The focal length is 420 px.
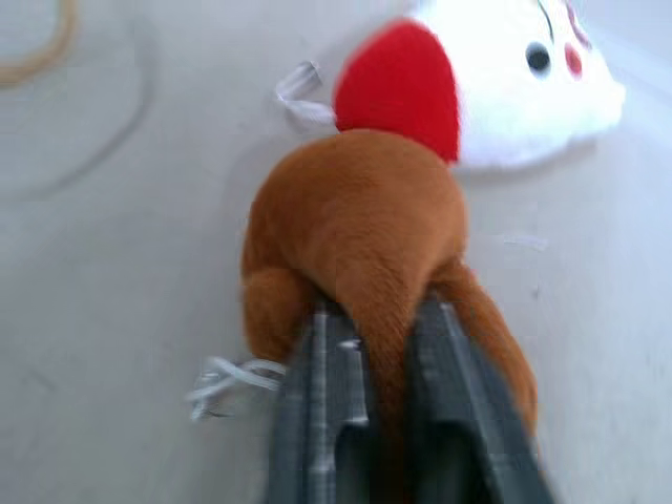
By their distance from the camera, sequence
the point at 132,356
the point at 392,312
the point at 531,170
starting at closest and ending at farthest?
1. the point at 392,312
2. the point at 132,356
3. the point at 531,170

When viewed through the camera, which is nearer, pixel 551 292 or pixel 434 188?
pixel 434 188

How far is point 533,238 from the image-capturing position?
0.492 feet

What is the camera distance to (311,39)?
0.17m

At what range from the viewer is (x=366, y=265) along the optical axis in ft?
0.25

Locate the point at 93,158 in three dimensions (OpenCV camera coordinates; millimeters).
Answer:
(-76, -30, 132)

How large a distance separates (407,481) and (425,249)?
0.134 ft

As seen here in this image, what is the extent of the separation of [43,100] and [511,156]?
0.16 metres

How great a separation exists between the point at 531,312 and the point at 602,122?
0.07 metres

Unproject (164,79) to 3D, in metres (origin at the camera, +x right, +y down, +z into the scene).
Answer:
(-0.060, -0.063, 0.149)

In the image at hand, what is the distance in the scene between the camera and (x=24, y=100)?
0.14m

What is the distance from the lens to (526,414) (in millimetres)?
79

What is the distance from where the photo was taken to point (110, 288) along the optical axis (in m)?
0.12

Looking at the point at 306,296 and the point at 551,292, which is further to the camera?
the point at 551,292

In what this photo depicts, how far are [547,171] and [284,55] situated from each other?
115mm

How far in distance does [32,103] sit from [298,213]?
0.11m

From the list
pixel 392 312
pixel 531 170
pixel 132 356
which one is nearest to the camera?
pixel 392 312

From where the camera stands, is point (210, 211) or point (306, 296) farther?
point (210, 211)

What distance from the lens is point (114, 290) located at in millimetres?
115

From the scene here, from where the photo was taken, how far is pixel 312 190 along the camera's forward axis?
92mm

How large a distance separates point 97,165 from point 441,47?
0.12 metres

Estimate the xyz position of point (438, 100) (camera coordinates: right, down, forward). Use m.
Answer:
(0.033, -0.047, 0.127)

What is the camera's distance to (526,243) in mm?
148
